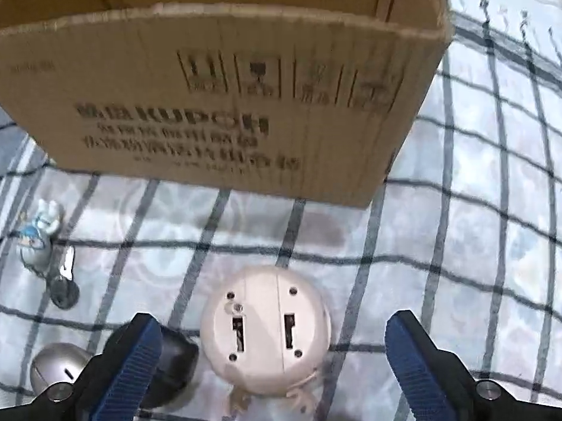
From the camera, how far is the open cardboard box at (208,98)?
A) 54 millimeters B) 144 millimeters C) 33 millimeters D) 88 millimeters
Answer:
B
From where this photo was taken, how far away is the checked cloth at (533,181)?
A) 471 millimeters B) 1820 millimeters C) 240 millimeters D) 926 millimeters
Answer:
C
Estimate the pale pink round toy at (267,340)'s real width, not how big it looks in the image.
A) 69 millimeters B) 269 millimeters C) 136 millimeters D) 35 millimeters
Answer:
A
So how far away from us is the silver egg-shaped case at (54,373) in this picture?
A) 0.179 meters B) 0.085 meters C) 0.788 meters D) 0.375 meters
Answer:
A
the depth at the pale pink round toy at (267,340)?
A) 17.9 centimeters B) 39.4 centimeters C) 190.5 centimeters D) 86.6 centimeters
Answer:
A
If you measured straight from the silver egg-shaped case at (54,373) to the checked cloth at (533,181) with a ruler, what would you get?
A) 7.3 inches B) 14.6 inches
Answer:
B
